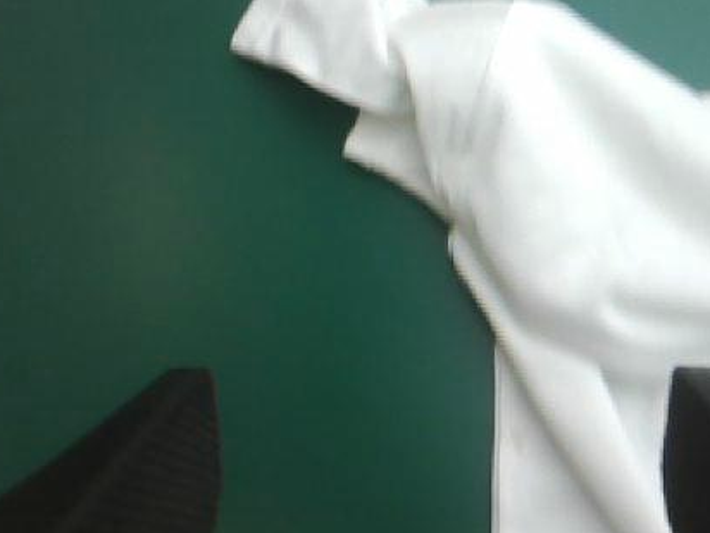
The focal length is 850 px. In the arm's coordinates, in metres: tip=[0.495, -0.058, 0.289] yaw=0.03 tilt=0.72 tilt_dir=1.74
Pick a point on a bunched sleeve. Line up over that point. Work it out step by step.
Bunched sleeve: pixel (324, 31)
Where the gripper would land: (513, 478)
Offset right in the picture ~ -0.071 m
Offset up in the picture ~ 0.184 m
Picture right, in the arm's axes = (cos(yaw), sin(yaw)) = (cos(0.03), sin(0.03)) = (1.000, 0.030)
Picture up, in the arm's axes = (-sin(yaw), cos(yaw)) = (-0.030, 1.000)
Move = offset right * picture right + offset up * picture up = -0.071 * (1.000, 0.030) + 0.184 * (-0.030, 1.000) = (-0.077, 0.182) m
Target = tip + move = (0.495, -0.058) + (-0.077, 0.182) = (0.418, 0.124) m
Distance to move = sqrt((-0.077)**2 + 0.182**2) = 0.198 m
Lined up before moving (within 0.02 m)? 0.198 >= 0.02, so no
